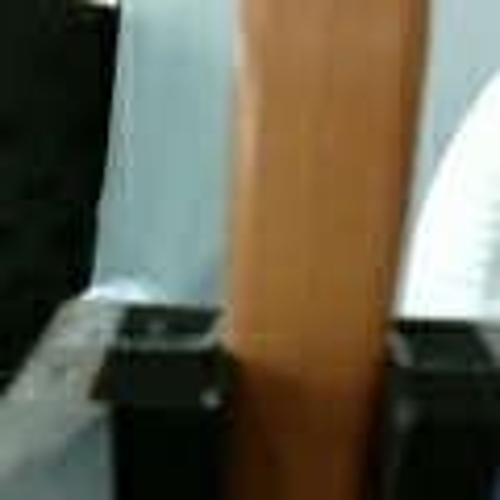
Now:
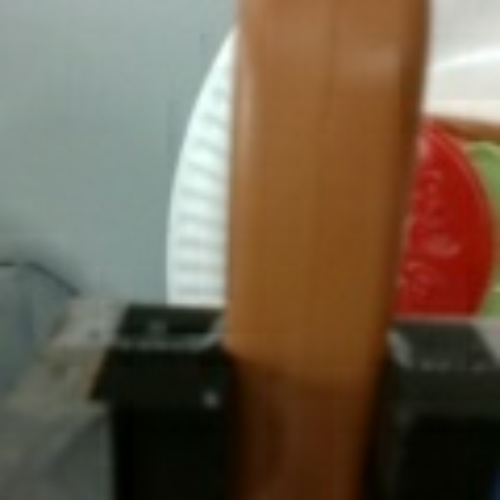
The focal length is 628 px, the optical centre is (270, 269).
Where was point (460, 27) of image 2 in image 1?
out of view
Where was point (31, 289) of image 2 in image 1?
hidden
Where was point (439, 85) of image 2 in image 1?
out of view
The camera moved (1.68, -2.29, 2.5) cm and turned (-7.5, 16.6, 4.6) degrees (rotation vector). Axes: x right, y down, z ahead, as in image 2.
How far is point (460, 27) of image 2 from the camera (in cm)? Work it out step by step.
In image 1: out of view, so can't triangulate
Depth by eye ≈ 16.5 cm
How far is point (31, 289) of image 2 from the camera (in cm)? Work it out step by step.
In image 1: hidden, so can't triangulate
Depth by eye ≈ 31.6 cm
